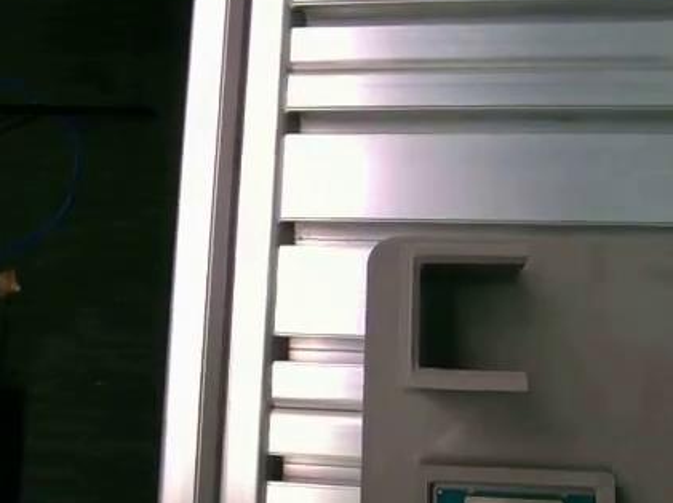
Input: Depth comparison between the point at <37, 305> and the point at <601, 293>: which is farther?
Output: the point at <37, 305>
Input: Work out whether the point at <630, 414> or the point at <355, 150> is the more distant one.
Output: the point at <355, 150>
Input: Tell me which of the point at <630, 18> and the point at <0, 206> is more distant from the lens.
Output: the point at <0, 206>
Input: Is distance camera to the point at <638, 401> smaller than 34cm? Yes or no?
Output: yes
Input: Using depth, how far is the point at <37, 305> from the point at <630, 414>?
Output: 111.6cm
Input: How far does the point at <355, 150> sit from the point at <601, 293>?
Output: 9.4cm
